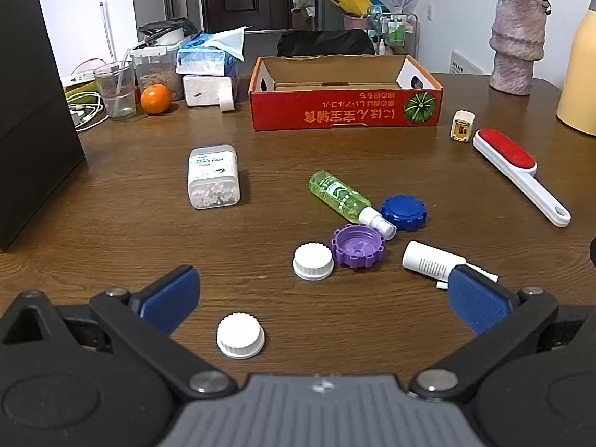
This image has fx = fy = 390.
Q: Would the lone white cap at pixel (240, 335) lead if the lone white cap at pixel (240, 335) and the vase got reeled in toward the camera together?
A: yes
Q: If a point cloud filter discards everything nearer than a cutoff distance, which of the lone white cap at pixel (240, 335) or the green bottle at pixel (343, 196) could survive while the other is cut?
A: the green bottle
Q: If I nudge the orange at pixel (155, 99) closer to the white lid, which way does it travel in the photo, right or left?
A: right
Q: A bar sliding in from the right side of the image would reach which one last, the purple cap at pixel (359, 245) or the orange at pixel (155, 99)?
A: the orange
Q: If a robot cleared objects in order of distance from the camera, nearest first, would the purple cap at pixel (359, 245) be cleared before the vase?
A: yes
